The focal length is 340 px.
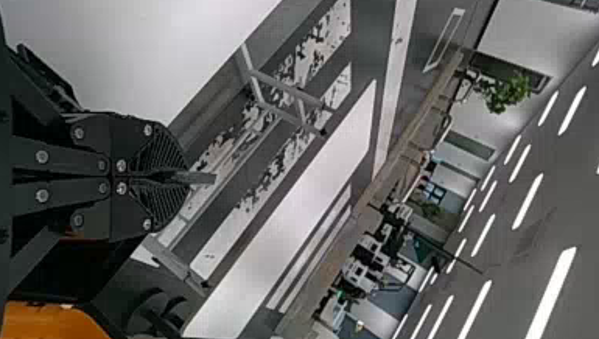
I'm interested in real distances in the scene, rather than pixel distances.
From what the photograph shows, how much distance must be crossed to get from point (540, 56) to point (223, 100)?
31.279 feet

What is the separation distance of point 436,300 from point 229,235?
780.5 cm

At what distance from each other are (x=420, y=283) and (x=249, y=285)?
11248 mm

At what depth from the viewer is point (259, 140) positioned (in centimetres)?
188.6

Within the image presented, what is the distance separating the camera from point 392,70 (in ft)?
13.403

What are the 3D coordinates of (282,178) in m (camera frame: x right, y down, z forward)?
(-0.153, 0.077, 2.997)

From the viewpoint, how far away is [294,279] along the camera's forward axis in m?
5.406

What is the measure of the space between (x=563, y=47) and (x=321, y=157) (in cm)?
961.1

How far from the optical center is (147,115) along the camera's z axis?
1.720ft

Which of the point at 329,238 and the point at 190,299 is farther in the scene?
the point at 329,238

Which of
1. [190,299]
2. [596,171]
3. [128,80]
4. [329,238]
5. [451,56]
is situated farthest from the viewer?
[451,56]

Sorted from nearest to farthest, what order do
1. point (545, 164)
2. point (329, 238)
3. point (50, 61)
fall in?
point (50, 61), point (329, 238), point (545, 164)

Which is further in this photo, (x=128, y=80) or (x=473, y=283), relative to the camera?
(x=473, y=283)

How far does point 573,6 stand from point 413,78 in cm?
526.5

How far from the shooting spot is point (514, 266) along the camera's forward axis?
5.098 m

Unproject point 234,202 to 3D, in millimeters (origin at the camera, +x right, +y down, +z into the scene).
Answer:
(-479, 246, 2468)

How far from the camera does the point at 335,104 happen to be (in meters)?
3.125

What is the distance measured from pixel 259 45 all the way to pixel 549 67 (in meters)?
9.518

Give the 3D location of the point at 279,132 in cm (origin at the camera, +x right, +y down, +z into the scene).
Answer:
(-15.3, -27.3, 253.9)

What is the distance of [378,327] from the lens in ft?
37.818

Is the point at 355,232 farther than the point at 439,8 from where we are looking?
Yes

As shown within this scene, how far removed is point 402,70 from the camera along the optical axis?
4514 millimetres

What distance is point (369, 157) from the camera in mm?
5563
